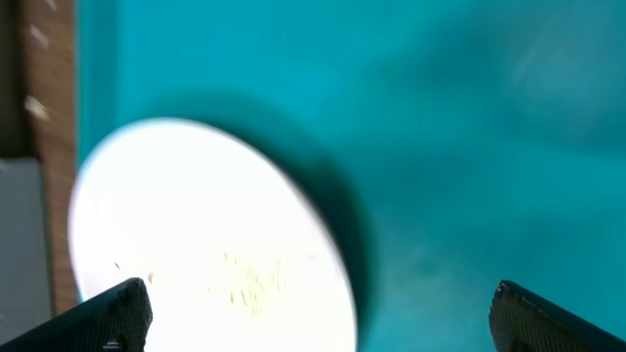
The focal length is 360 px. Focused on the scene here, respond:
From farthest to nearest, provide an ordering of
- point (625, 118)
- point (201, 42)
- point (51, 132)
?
point (51, 132) > point (201, 42) > point (625, 118)

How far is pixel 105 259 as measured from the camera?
0.763 feet

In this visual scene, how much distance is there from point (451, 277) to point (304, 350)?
0.282 feet

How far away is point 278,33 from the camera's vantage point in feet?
0.541

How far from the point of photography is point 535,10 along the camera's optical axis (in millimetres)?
126

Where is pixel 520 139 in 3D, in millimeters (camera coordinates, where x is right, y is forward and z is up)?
(82, 138, 15)

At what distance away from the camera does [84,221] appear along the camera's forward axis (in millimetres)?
220

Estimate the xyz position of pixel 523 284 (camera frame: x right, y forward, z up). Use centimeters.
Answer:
(9.0, 15.1, -4.6)

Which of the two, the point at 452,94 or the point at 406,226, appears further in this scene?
the point at 406,226

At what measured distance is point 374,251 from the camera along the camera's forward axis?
173mm

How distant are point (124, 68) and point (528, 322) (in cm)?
22.2

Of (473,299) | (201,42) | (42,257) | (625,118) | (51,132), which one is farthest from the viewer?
(42,257)

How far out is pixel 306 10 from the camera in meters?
0.158

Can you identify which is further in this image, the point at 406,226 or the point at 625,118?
the point at 406,226

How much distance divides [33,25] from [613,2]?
0.305 metres

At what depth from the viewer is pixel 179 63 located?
190mm

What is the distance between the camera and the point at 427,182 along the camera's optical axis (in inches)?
6.13

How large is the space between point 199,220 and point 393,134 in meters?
0.115

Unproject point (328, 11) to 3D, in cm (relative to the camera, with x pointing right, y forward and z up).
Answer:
(0.7, 15.4, 7.2)

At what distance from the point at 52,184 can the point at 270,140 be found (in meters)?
0.185

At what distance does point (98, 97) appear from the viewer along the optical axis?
0.675 feet

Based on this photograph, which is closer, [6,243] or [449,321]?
[449,321]

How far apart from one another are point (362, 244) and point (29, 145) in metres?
0.246
